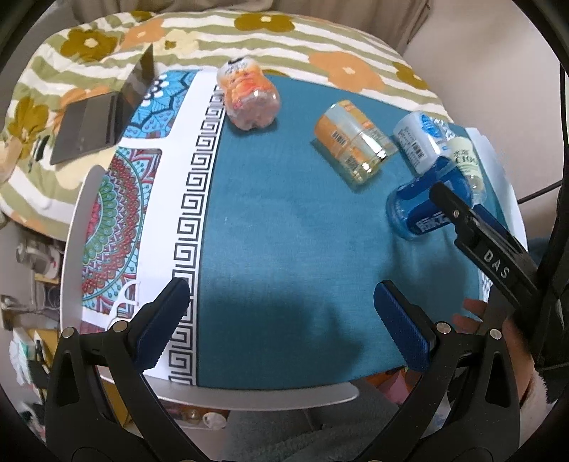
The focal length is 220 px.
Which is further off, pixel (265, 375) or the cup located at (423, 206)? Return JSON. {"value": "cup located at (423, 206)"}
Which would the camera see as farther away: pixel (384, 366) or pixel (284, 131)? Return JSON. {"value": "pixel (284, 131)"}
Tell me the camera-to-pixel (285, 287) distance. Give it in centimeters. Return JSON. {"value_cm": 19.0}
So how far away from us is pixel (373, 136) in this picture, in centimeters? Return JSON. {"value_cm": 19.6}
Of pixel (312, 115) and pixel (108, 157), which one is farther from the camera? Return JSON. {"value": "pixel (108, 157)"}
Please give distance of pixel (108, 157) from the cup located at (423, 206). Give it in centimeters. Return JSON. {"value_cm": 61.1}
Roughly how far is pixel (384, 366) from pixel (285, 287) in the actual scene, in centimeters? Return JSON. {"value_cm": 14.1}
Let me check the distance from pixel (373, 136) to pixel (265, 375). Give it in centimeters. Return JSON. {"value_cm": 24.8}
